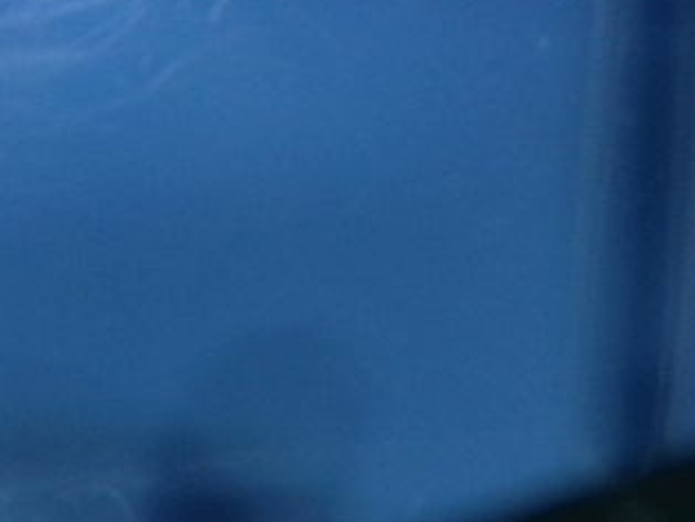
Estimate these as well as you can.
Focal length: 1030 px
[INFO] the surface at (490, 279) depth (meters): 0.182
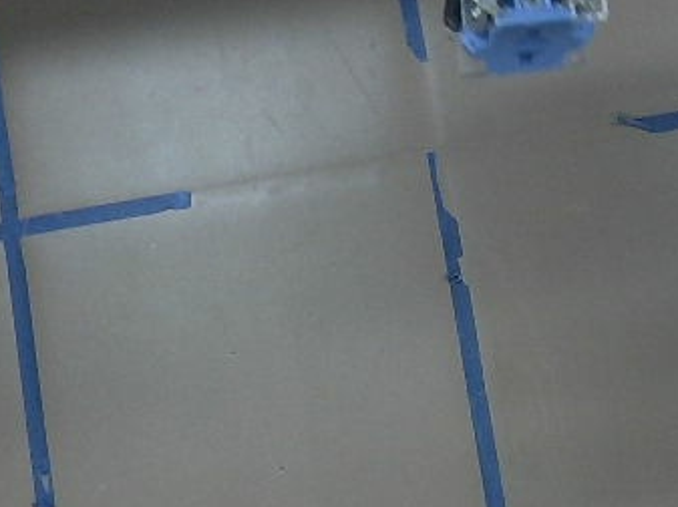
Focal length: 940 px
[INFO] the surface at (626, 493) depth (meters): 0.479
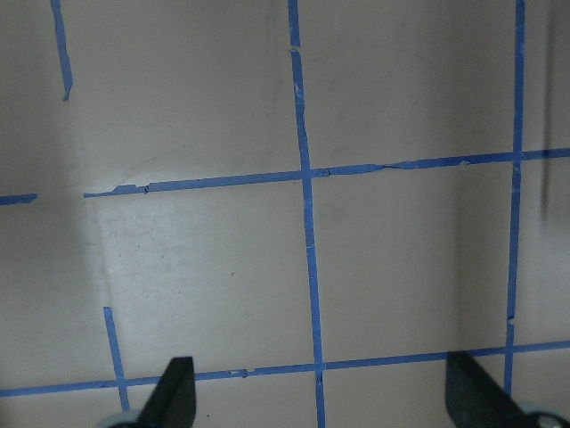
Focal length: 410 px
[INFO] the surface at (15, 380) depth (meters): 0.512
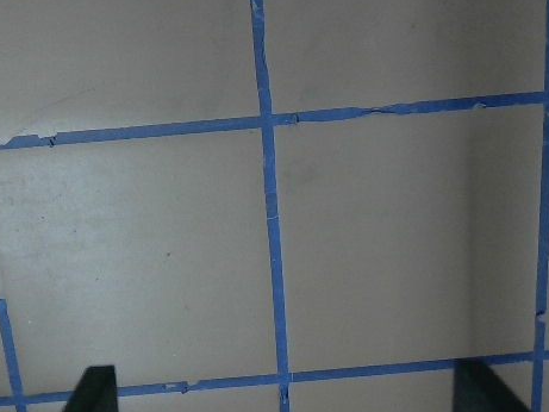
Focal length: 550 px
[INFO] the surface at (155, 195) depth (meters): 0.471
